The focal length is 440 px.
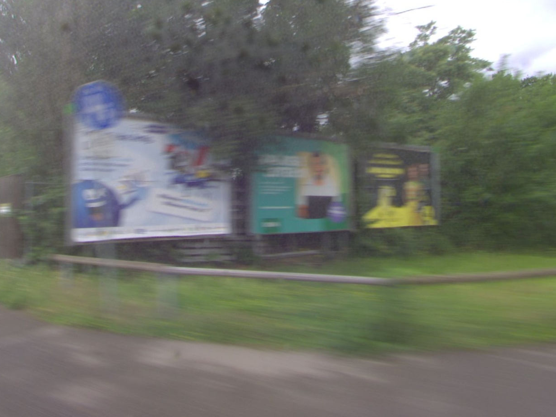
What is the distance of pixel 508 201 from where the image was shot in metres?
14.7

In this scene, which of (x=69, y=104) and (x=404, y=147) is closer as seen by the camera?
(x=69, y=104)

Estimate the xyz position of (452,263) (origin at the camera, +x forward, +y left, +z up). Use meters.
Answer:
(11.71, -4.42, -1.34)

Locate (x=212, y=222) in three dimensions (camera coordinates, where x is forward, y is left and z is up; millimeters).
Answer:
(10399, 1554, -311)

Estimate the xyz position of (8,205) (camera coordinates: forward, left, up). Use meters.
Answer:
(8.30, 5.29, 0.05)

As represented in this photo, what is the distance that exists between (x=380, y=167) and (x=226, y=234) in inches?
240

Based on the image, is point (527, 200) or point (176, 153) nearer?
point (176, 153)

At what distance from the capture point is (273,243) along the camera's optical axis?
13.2 m

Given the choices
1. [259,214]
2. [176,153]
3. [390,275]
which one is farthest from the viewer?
[259,214]

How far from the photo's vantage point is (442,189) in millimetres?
19825

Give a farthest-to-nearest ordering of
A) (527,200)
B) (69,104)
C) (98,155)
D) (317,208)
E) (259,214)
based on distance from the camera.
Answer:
(527,200) → (317,208) → (259,214) → (69,104) → (98,155)

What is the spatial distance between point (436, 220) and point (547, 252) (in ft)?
11.0

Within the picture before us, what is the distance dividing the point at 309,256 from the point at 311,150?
291 centimetres

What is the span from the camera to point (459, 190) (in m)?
16.6

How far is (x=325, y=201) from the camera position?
1283 centimetres

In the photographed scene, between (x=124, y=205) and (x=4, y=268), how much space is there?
247 centimetres

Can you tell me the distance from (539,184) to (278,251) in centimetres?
940

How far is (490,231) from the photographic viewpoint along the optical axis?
15.4m

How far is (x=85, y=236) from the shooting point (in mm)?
8522

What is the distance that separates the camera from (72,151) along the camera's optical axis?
832 centimetres

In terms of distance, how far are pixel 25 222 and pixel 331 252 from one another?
8193mm

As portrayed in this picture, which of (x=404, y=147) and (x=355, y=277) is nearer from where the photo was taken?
(x=355, y=277)

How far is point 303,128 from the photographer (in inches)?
521
